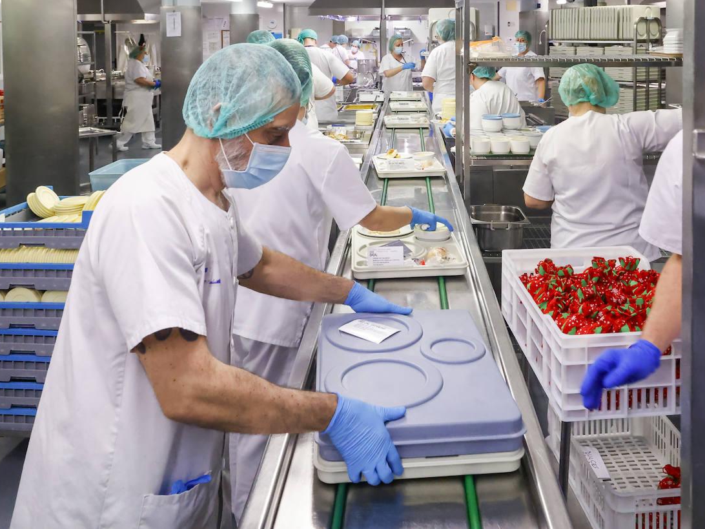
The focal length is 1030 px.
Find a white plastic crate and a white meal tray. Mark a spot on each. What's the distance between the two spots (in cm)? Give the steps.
White plastic crate: at (581, 351), depth ≈ 182.7 cm
White meal tray: at (430, 466), depth ≈ 163.9 cm
Difference in the image plane ≈ 31.6 cm
Depth difference = 182.7 − 163.9 = 18.8 cm
Straight-line distance = √(difference in the image plane² + depth difference²) = √(31.6² + 18.8²) = 36.8 cm
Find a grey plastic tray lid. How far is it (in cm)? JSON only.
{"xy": [422, 377], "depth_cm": 181.9}
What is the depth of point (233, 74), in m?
1.835
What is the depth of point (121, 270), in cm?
166.3
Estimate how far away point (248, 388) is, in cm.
167.6
